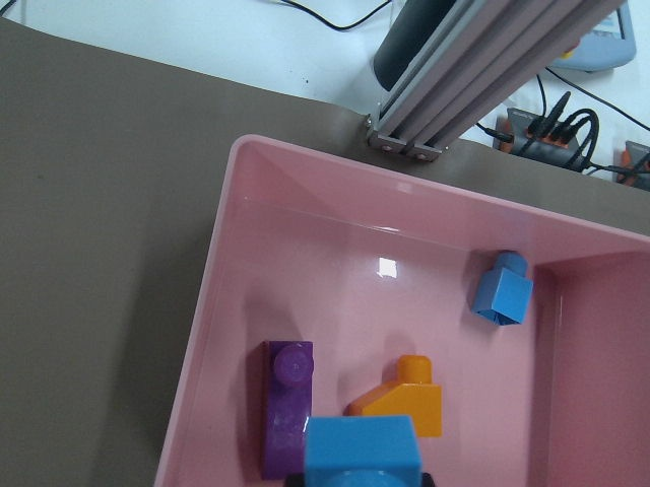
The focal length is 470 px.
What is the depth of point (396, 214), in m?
0.370
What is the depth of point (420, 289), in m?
0.406
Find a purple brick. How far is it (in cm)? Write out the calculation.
Position in the image: (287, 359)
Opposite edges: (264, 409), (310, 411)
Span in pixels = √((310 − 264)² + (411 − 409)²) = 46 px
True span ≈ 3.2 cm
Distance from the camera = focal length × true span ÷ span in pixels = 470 × 3.2 ÷ 46 = 32.7 cm
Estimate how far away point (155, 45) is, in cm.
50.5
